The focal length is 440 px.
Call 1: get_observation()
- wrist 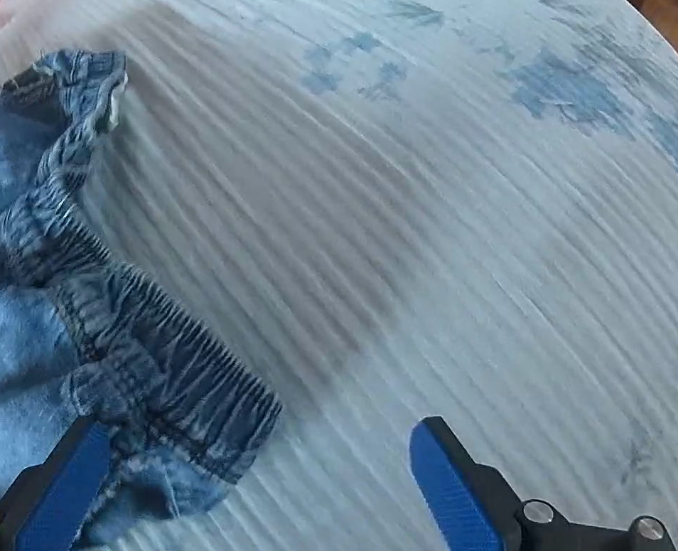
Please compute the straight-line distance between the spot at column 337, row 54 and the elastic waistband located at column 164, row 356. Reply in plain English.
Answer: I get 18.2 cm.
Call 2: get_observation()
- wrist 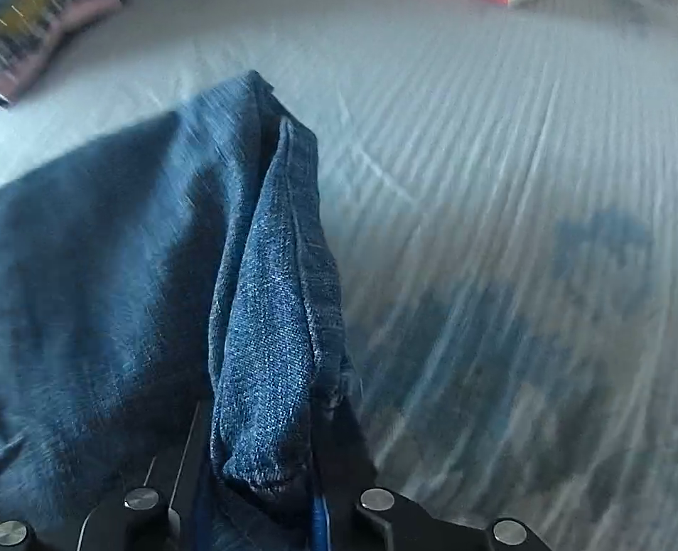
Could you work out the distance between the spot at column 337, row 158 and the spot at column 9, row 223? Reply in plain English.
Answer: Looks like 17.0 cm.
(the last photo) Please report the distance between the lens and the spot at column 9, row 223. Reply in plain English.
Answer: Maybe 15.9 cm.
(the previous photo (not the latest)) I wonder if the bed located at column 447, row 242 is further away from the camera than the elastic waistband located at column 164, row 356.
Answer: Yes
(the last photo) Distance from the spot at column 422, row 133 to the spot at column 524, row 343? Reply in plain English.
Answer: About 12.6 cm, straight-line.
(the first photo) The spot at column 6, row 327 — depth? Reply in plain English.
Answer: About 13.7 cm.
